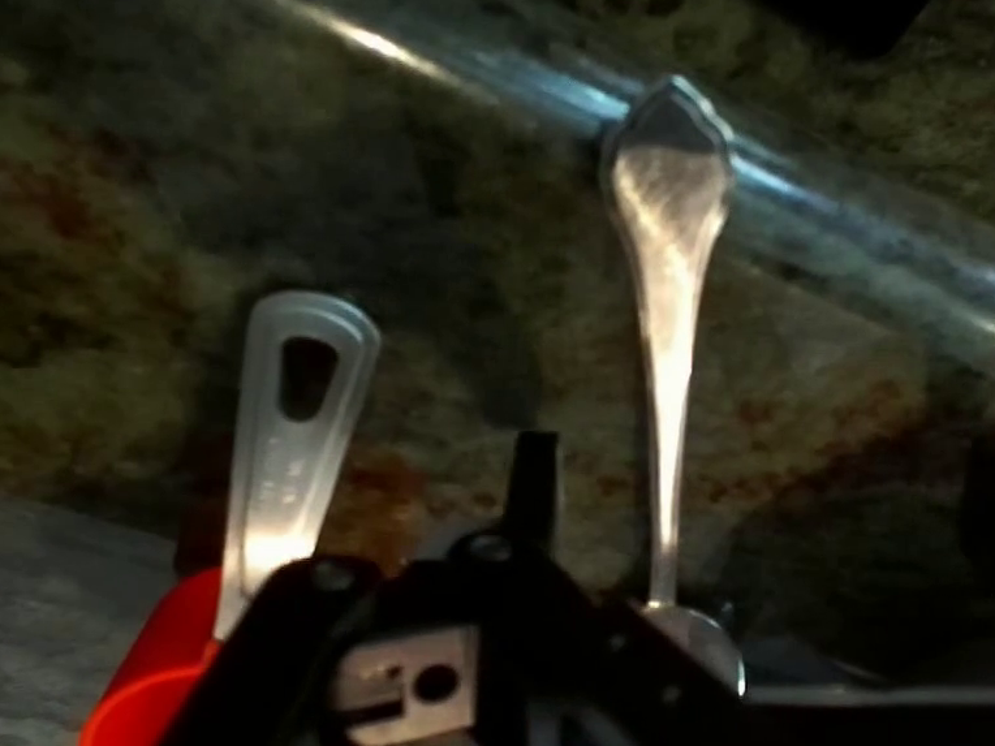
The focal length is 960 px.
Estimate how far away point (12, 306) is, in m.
0.155
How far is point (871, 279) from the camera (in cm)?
15.3
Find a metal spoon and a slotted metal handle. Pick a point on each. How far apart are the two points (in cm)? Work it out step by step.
Metal spoon: pixel (664, 165), depth: about 13.5 cm
Slotted metal handle: pixel (311, 335), depth: about 15.1 cm
Offset in the image plane: about 5.9 cm
Depth offset = 15.1 - 13.5 = 1.6 cm
Straight-line distance = sqrt(offset in the image plane^2 + depth offset^2) = sqrt(5.9^2 + 1.6^2) = 6.1 cm
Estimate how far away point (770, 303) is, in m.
0.153
